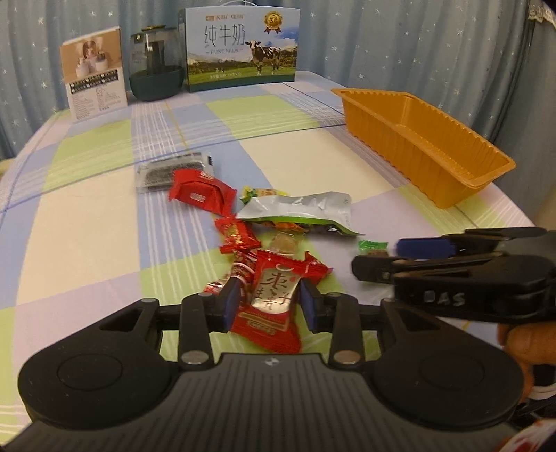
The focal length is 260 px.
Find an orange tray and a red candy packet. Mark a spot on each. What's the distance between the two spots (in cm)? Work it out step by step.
Orange tray: at (425, 156), depth ~ 25.4 cm
Red candy packet: at (194, 187), depth ~ 23.3 cm
Offset across the image ~ 25.2 cm
Depth offset = 25.4 - 23.3 = 2.1 cm
Total distance = sqrt(offset across the image**2 + depth offset**2) = sqrt(25.2**2 + 2.1**2) = 25.3 cm
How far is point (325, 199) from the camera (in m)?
0.24
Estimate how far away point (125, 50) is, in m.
0.40
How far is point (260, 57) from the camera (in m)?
0.52
